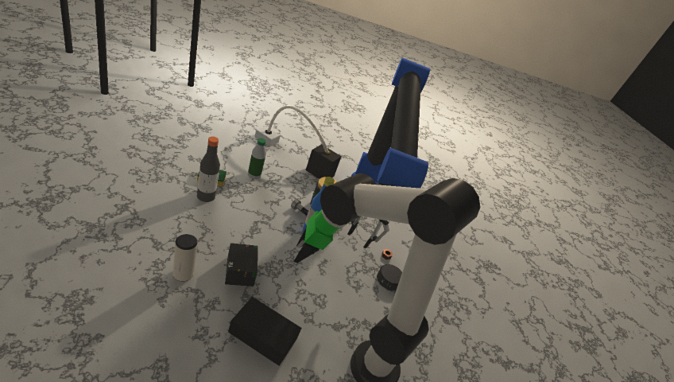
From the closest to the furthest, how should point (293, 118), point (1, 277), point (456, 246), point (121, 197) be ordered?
point (1, 277) < point (121, 197) < point (456, 246) < point (293, 118)

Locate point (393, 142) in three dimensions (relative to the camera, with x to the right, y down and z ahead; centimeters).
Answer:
(16.0, -13.9, 110.3)

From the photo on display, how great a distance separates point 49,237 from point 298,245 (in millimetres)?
652

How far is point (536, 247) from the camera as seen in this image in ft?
5.524

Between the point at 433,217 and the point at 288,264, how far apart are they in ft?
2.039

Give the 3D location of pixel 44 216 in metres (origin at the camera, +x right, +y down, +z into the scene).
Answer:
(-0.803, 0.069, 1.065)

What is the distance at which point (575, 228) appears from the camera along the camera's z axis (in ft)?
6.274

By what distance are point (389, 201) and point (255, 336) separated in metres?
0.462

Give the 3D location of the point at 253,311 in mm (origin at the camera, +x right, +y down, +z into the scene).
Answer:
(-210, 302, 971)

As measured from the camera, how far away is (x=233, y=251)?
108.6cm

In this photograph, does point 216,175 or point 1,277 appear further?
point 216,175

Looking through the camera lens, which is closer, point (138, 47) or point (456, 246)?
point (456, 246)

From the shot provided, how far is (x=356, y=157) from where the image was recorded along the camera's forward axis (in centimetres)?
181.0

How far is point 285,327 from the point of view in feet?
3.164

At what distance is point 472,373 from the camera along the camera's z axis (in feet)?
3.572

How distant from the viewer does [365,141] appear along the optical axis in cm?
195.6

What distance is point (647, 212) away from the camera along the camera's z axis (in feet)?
7.659

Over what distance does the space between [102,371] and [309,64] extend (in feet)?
6.964

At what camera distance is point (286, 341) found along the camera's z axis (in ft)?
3.070

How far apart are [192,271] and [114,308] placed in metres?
0.193

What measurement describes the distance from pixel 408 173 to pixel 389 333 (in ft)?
1.284

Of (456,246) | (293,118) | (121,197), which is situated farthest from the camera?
(293,118)
